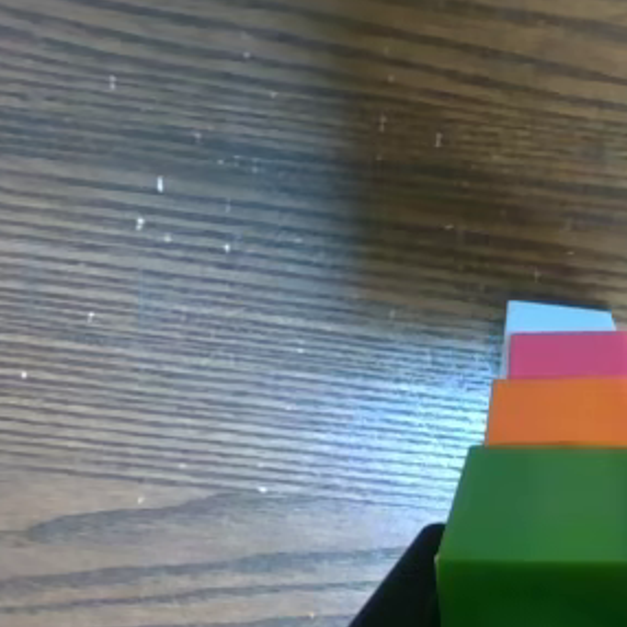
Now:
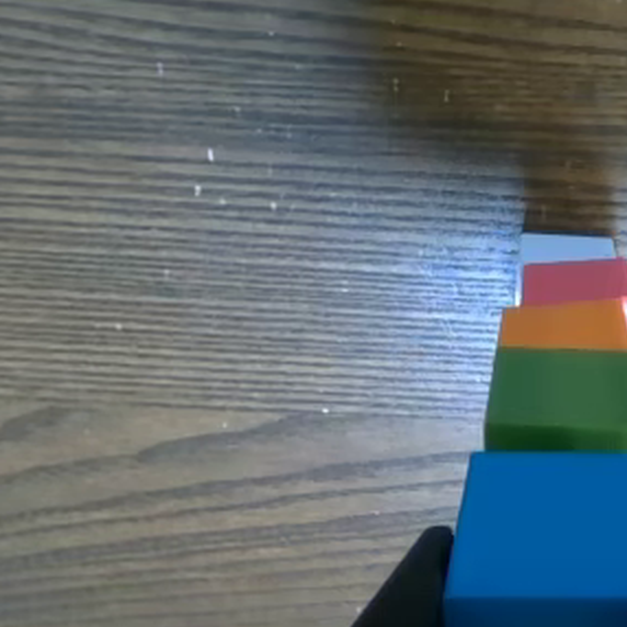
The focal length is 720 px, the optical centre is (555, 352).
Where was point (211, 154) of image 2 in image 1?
[161, 184]
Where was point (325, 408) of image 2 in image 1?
[263, 487]
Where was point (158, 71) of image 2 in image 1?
[110, 85]
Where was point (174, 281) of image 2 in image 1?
[98, 326]
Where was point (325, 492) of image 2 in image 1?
[253, 586]
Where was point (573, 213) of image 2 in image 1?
[568, 282]
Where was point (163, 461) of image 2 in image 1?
[59, 539]
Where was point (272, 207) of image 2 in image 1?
[225, 249]
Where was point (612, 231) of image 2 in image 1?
[611, 305]
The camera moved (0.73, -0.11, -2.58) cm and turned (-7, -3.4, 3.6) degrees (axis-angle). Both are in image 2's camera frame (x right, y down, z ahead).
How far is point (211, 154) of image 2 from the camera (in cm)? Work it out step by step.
Same point in image 1: (161, 184)
Lens distortion: small
Without the rotation = (161, 184) rotated by (7, 3.4, -3.6) degrees = (190, 119)
Parallax in y = 119 - 154 = -35 px
Pixels from centre = 119 - 352 = -233 px
Depth = (focal length * move down - pixels from centre * move ahead) / parallax = (720 * (-0.11) - (-233) * (-2.58)) / (-35) = (-79.2 - 601.14) / (-35) = -680.34 / (-35) = 19.4 cm
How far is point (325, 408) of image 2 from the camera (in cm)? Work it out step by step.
Same point in image 1: (263, 487)
Lens distortion: small
Without the rotation = (263, 487) rotated by (7, 3.4, -3.6) degrees = (322, 412)
Parallax in y = 412 - 408 = 4 px, too small to triangulate
Estimated depth ≈ 22.6 cm
